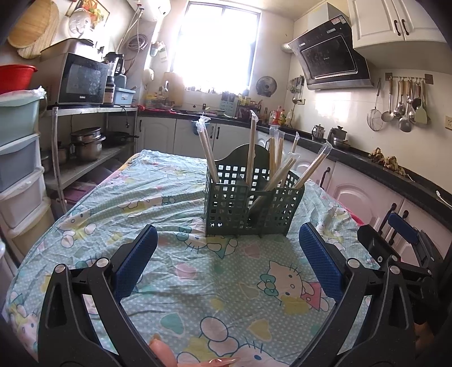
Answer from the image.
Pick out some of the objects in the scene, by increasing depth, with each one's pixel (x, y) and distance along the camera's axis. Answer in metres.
- Hello Kitty tablecloth: [260, 302]; 0.184 m
- wrapped wooden chopsticks: [280, 175]; 0.258 m
- wrapped wooden chopsticks: [326, 147]; 0.264 m
- wrapped wooden chopsticks: [250, 169]; 0.275 m
- green plastic basket: [227, 203]; 0.286 m
- stainless steel pot: [88, 135]; 0.814 m
- stainless steel pot: [91, 151]; 0.863 m

